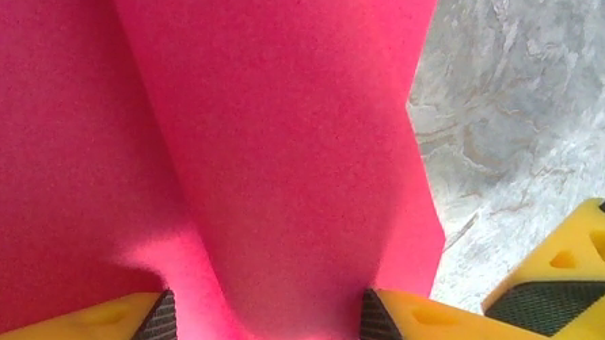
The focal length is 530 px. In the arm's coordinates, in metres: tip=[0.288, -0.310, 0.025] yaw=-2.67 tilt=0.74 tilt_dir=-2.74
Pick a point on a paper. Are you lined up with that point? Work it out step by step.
Paper: at (227, 62)
Going straight down, the gripper lands at: (258, 311)
Gap right in the picture ≈ -0.002 m
Gap up in the picture ≈ 0.047 m
Picture right, in the arm's axes = (cos(yaw), sin(yaw)) = (cos(-2.67), sin(-2.67)) = (-0.891, -0.454)
Picture up, in the arm's axes = (-sin(yaw), cos(yaw)) = (0.454, -0.891)
Move = gap right · picture right + gap up · picture up = -0.002 · (-0.891, -0.454) + 0.047 · (0.454, -0.891) = (0.023, -0.041) m
Target = tip + move = (0.288, -0.310) + (0.023, -0.041) = (0.311, -0.351) m
Distance to move = √(0.023² + (-0.041)²) = 0.047 m
Lined up (within 0.02 m)? 0.047 ≥ 0.02, so no
